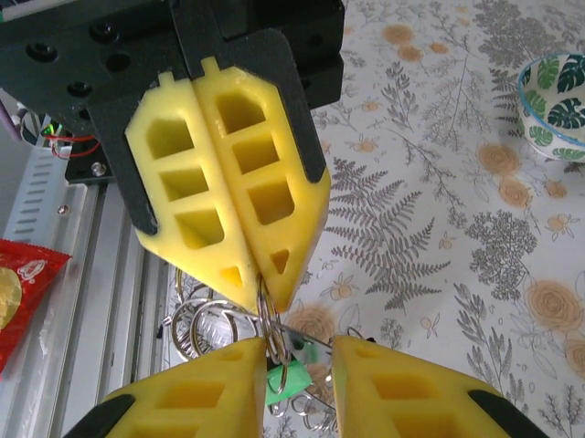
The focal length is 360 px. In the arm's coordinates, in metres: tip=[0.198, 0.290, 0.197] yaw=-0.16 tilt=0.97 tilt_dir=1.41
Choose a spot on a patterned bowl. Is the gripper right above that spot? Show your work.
Patterned bowl: pixel (551, 84)
Spot straight below the gripper: (298, 399)
Gap right in the image ≈ 0.263 m
Gap up in the image ≈ 0.277 m
Image right, in the arm's axes = (cos(yaw), sin(yaw)) = (cos(-0.16), sin(-0.16)) = (0.987, -0.159)
Image up, in the arm's axes = (-sin(yaw), cos(yaw)) = (0.159, 0.987)
Move = gap right * image right + gap up * image up = 0.263 * (0.987, -0.159) + 0.277 * (0.159, 0.987) = (0.304, 0.232) m
Target = tip + move = (0.198, 0.290) + (0.304, 0.232) = (0.502, 0.522) m
Distance to move = sqrt(0.304^2 + 0.232^2) = 0.382 m
Lined up (within 0.02 m)? 0.382 >= 0.02, so no
